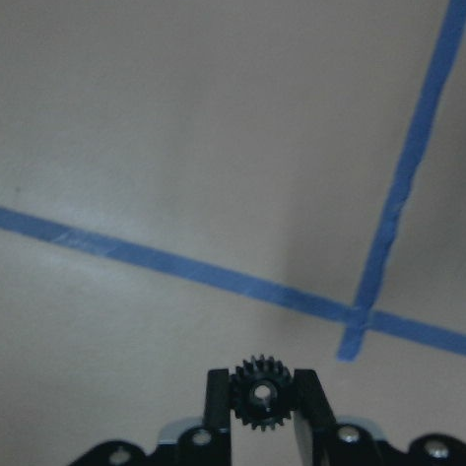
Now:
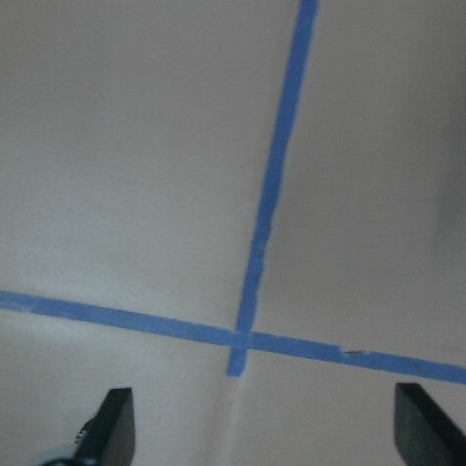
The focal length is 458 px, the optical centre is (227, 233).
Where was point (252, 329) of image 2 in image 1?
[374, 307]
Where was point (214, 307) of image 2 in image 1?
[331, 275]
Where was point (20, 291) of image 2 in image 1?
[96, 229]
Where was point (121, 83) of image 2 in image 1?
out of view
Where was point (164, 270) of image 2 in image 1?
[275, 222]
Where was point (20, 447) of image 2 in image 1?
[75, 416]
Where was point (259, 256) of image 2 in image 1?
[397, 218]
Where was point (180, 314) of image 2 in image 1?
[289, 279]
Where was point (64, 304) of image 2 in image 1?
[148, 252]
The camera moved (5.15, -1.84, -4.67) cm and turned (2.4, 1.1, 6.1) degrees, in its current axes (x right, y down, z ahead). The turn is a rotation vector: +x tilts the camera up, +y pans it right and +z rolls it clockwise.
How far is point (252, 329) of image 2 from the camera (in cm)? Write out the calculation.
In image 1: (374, 307)
Lens distortion: small
Corrected for the turn = (374, 307) rotated by (-2.4, -1.1, -6.1) degrees = (373, 311)
Parallax in x = 373 - 252 = 121 px
Pixels from centre = 373 - 227 = 146 px
Depth = (focal length × move right - pixels from centre × move ahead) / parallax = (458 × 5.15 - 146 × (-4.67)) / 121 = (2358.7 - (-681.82)) / 121 = 3040.52 / 121 = 25.1 cm
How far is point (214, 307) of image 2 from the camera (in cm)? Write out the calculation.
In image 1: (331, 275)
Lens distortion: small
Corrected for the turn = (331, 275) rotated by (-2.4, -1.1, -6.1) degrees = (327, 283)
Parallax in x = 327 - 214 = 113 px
Pixels from centre = 327 - 227 = 100 px
Depth = (focal length × move right - pixels from centre × move ahead) / parallax = (458 × 5.15 - 100 × (-4.67)) / 113 = (2358.7 - (-467)) / 113 = 2825.7 / 113 = 25.0 cm
